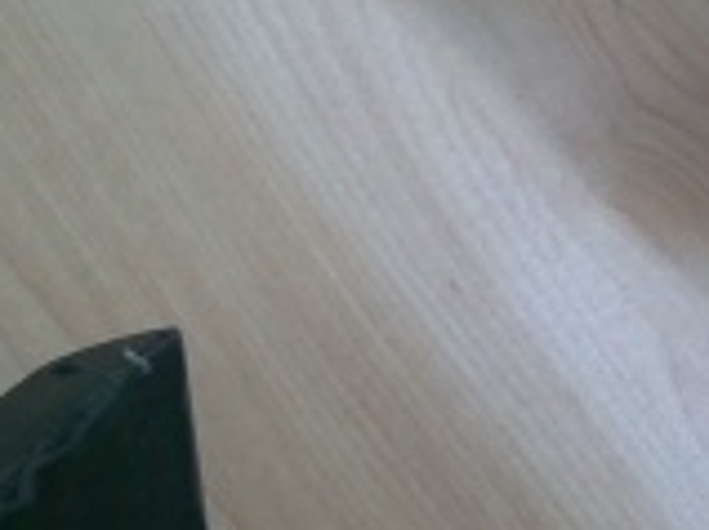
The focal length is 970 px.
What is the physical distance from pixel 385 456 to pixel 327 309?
1.40 inches

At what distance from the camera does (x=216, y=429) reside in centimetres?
22.1

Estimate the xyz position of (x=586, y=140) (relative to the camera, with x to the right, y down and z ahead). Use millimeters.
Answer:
(56, -30, 229)

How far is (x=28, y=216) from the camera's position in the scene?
236mm

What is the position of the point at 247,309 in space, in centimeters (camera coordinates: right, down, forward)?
(-2.2, 1.0, 22.7)

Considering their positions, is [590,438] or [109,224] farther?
[109,224]

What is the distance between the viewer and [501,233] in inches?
8.89

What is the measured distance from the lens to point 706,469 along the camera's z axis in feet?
0.687

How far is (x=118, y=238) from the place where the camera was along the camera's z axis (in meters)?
0.233

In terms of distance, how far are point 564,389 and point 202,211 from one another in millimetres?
91

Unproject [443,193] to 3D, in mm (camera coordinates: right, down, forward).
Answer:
(21, -17, 229)

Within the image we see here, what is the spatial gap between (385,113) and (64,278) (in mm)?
80

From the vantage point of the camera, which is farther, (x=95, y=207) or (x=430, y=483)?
(x=95, y=207)

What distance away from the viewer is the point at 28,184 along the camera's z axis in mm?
237

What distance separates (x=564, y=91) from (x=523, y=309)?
55 mm

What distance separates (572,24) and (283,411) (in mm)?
116

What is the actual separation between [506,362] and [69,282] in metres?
0.098

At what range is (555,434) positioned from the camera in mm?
214

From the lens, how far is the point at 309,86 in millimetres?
237

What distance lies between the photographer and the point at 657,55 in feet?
0.762
